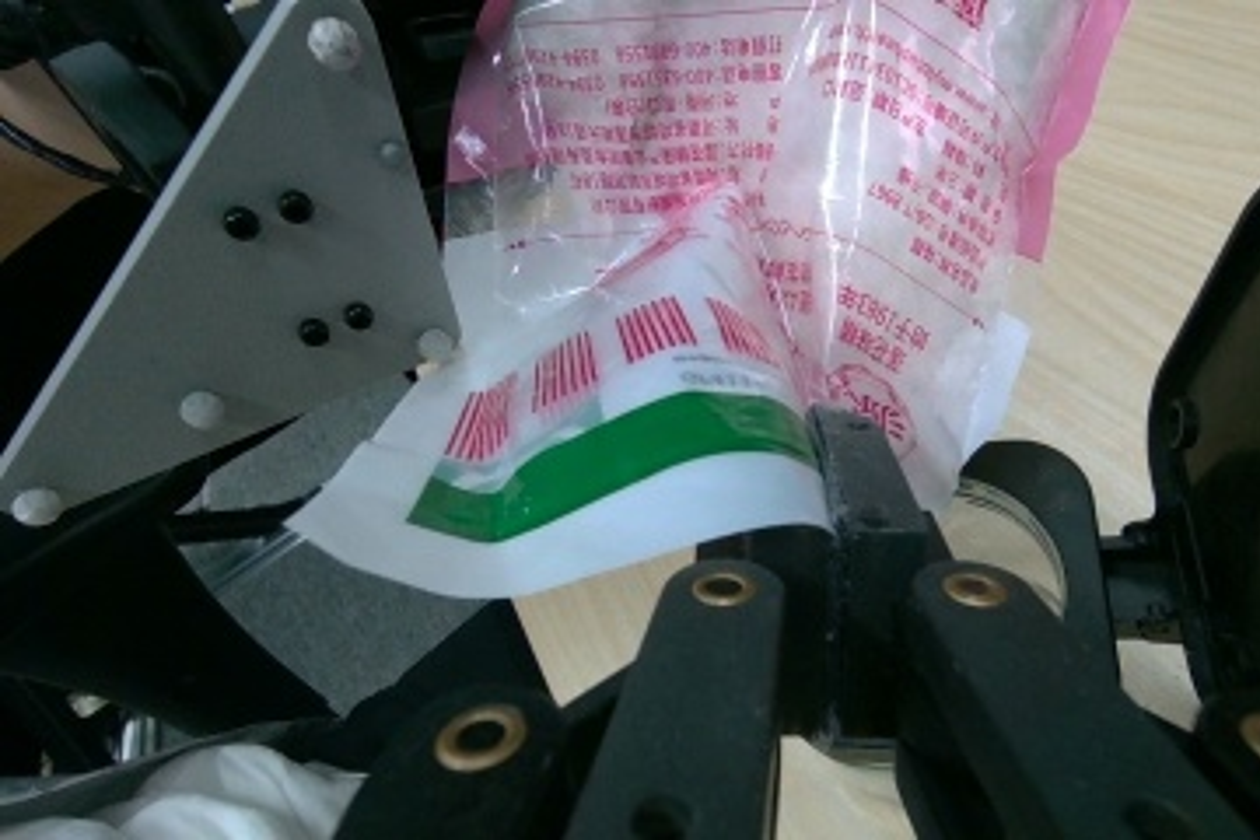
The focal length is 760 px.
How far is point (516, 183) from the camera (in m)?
0.155
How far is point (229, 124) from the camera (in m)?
0.090
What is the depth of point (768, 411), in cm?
9.6
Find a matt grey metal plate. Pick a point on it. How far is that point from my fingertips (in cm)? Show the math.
Where the fingertips would meet: at (800, 463), depth ≈ 11.2 cm
Matt grey metal plate: at (208, 299), depth ≈ 10.3 cm
Forward = object depth - fingertip depth = 10.3 - 11.2 = -0.9 cm
Right of the fingertips ≈ -8.2 cm
Down from the fingertips ≈ -2.3 cm
Total distance = √(forward² + right² + down²) = √((-0.9)² + (-8.2)² + (-2.3)²) = 8.6 cm
